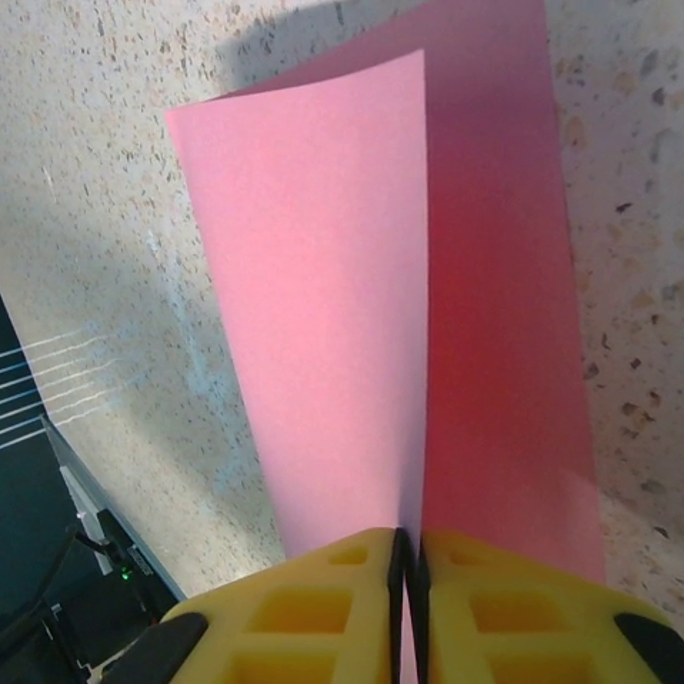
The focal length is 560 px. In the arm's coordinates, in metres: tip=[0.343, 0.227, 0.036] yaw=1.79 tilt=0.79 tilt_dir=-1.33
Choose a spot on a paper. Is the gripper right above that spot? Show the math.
Paper: pixel (503, 420)
Spot straight below the gripper: (496, 483)
Error right in the picture ≈ 0.000 m
Error up in the picture ≈ 0.013 m
Picture right, in the arm's axes = (cos(yaw), sin(yaw)) = (cos(1.79), sin(1.79)) = (-0.217, 0.976)
Picture up, in the arm's axes = (-sin(yaw), cos(yaw)) = (-0.976, -0.217)
Move = error right × picture right + error up × picture up = 0.000 × (-0.217, 0.976) + 0.013 × (-0.976, -0.217) = (-0.013, -0.003) m
Goal = tip + move = (0.343, 0.227) + (-0.013, -0.003) = (0.330, 0.224) m
Distance to move = √((-0.013)² + (-0.003)²) = 0.013 m
Lined up (within 0.02 m)? 0.013 < 0.02, so yes
